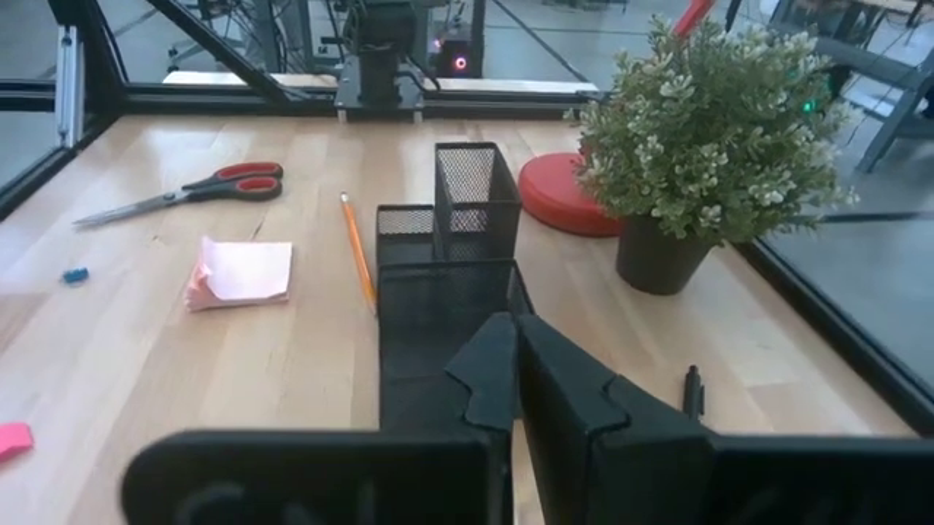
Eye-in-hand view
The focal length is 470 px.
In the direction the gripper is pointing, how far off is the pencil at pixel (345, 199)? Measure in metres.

Roughly 0.398 m.

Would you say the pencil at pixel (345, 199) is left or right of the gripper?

Left.

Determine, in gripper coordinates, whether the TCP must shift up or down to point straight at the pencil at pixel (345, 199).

Down.

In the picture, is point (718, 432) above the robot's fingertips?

No.

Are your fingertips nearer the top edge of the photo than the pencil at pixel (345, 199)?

No.

